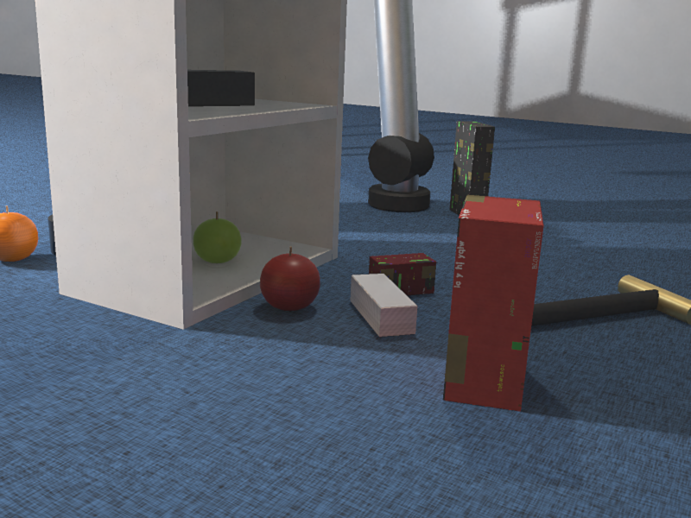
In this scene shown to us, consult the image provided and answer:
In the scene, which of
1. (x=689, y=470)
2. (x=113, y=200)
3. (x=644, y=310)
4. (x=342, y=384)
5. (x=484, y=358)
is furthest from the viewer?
(x=644, y=310)

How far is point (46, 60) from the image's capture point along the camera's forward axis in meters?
0.76

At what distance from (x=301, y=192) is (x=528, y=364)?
447mm

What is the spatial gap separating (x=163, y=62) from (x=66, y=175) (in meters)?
0.20

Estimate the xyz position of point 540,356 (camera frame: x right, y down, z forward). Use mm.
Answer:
(199, 100, 723)

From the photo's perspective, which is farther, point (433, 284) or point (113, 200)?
point (433, 284)

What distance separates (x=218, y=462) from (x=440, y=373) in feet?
0.81

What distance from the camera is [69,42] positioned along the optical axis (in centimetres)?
73.8

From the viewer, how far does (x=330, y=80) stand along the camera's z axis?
3.126 ft

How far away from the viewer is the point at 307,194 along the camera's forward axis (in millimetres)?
1014

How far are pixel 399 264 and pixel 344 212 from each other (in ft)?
1.50

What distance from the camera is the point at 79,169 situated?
776 mm

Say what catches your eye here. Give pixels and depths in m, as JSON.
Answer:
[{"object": "hammer", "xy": [615, 304], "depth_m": 0.830}, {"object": "block", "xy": [220, 88], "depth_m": 0.876}, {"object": "box", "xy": [471, 162], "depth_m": 1.265}]

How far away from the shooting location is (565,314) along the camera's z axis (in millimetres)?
803

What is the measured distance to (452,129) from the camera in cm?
274.9

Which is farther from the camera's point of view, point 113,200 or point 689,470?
point 113,200

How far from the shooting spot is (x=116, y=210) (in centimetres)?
76.3

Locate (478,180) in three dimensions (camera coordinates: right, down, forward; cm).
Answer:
(23.9, -14.1, 127.2)
